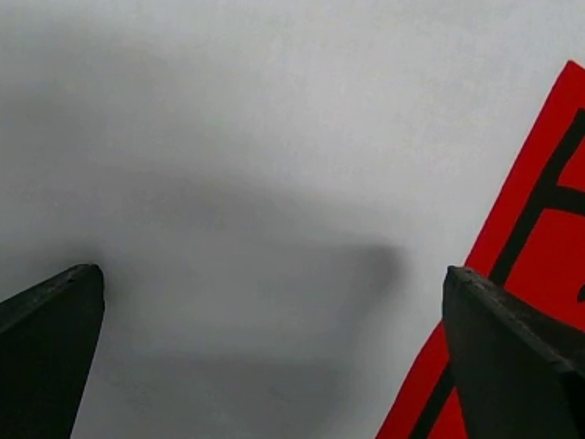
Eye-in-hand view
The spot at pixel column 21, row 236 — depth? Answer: About 0.143 m.
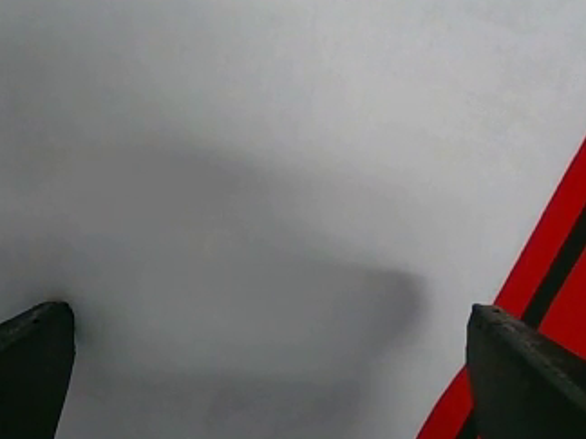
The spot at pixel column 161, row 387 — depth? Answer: About 0.162 m.
